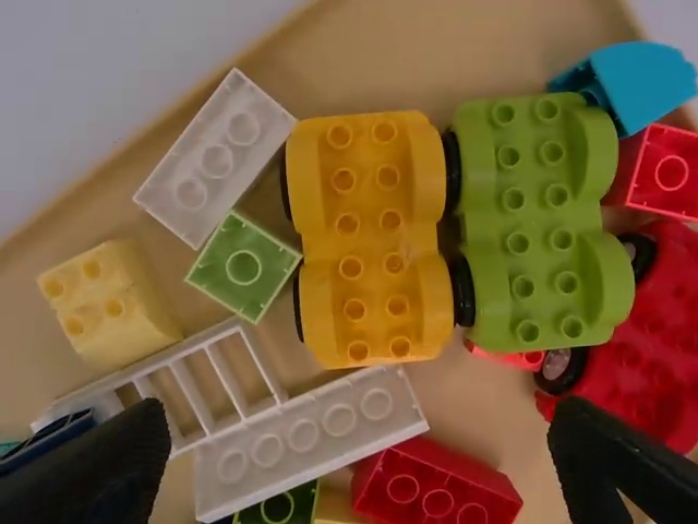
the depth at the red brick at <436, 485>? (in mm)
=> Roughly 176 mm
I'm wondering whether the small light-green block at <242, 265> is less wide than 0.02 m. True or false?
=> False
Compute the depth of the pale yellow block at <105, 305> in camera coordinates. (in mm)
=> Roughly 164 mm
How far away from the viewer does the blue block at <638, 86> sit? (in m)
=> Roughly 0.152 m
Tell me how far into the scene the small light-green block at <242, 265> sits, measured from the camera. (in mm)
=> Roughly 164 mm
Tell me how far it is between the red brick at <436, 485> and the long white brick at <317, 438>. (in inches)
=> Roughly 2.1 in
